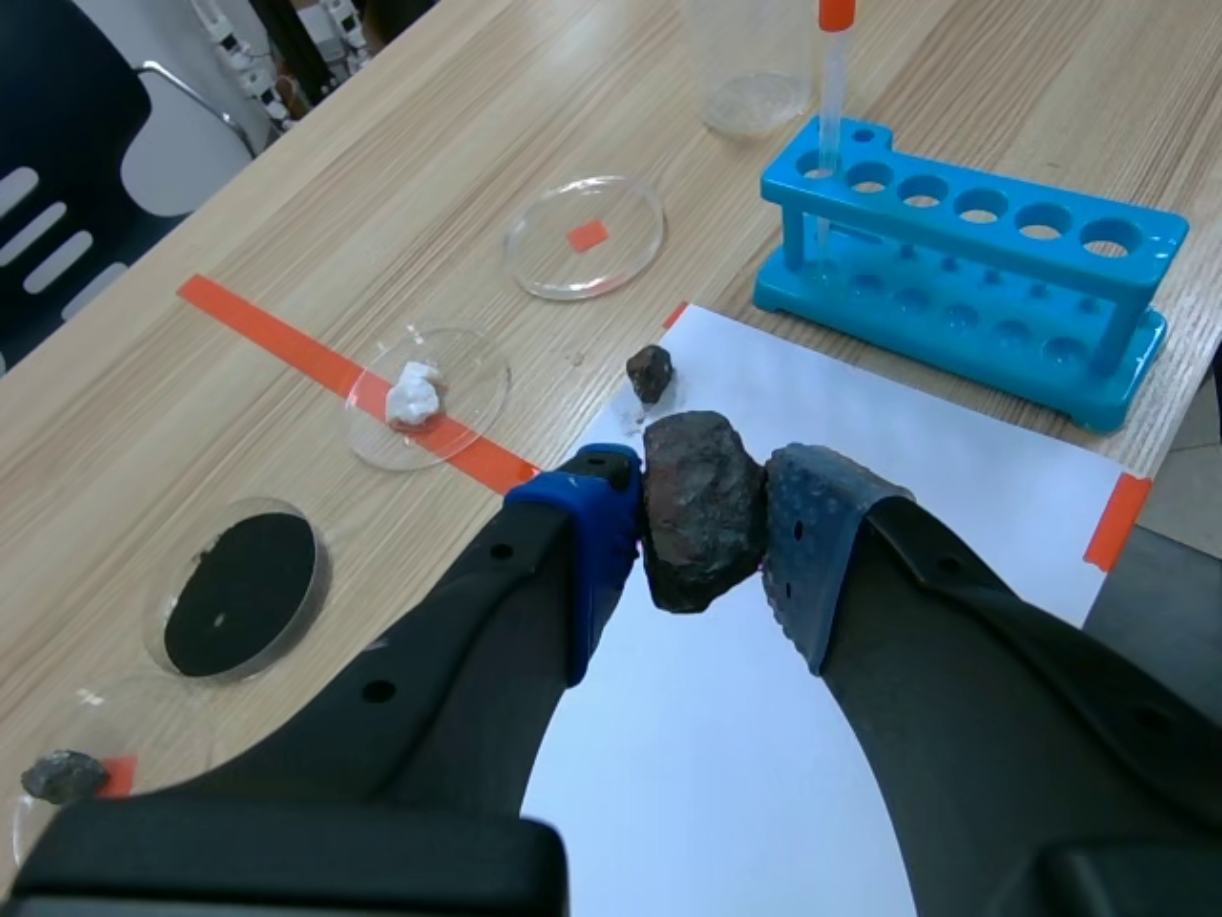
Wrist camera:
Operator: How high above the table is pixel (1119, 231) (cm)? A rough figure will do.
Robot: 7 centimetres
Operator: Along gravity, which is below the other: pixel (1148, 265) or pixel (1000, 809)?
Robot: pixel (1148, 265)
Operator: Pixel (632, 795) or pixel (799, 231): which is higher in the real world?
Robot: pixel (799, 231)
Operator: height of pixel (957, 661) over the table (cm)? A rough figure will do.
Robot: 19 centimetres
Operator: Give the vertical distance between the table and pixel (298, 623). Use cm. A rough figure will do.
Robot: 0 centimetres
